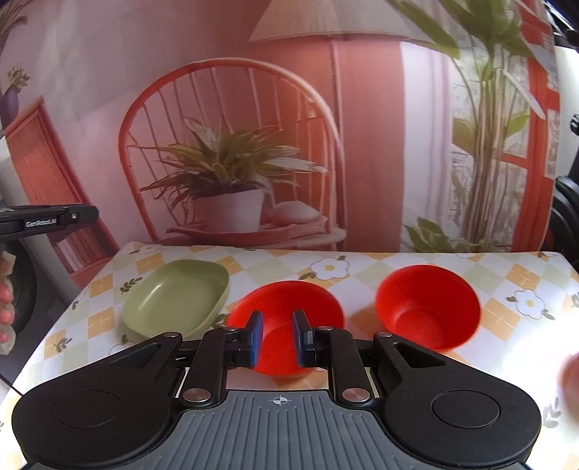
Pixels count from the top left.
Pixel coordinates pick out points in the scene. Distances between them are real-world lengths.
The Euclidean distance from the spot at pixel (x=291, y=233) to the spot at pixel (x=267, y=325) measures 27.0 cm.
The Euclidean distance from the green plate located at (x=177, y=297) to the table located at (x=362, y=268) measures 28.0 cm.
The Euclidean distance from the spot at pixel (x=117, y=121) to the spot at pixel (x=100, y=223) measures 28.3 cm.
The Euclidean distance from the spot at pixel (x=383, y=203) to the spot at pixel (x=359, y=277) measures 19.3 cm.
